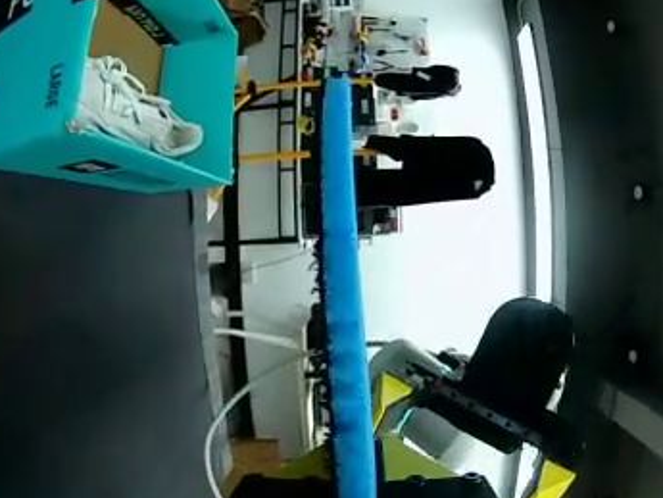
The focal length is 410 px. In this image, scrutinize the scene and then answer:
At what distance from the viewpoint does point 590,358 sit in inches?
106.82

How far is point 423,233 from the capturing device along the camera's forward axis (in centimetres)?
314.9

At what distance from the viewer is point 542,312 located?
0.25 metres

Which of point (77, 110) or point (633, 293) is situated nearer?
point (77, 110)

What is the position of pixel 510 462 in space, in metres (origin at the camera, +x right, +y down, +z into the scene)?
(1.624, 1.958, 3.104)

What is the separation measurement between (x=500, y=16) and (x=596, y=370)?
3324mm

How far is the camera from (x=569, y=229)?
2.78 m

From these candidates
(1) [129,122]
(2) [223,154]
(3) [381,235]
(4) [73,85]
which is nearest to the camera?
(4) [73,85]

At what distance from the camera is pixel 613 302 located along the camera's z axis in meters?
2.67

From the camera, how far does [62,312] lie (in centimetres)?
41.5

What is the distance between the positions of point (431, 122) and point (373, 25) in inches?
41.08

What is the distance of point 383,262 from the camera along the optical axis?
3.16 meters

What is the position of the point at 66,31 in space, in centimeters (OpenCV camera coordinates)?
(-22.1, -18.1, 24.5)

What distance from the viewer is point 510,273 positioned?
313.7 centimetres

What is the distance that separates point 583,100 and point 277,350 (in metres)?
3.30

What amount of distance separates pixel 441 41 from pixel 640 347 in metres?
3.08

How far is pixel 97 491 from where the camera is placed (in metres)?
0.41

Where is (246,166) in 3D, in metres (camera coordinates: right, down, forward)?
(-0.703, -0.685, 3.269)

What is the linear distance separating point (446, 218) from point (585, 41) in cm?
207.7

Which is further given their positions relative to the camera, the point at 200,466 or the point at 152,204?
the point at 200,466

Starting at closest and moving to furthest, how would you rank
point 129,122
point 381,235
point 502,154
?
1. point 129,122
2. point 381,235
3. point 502,154

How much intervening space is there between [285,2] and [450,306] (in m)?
3.10

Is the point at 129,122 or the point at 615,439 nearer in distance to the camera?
the point at 129,122
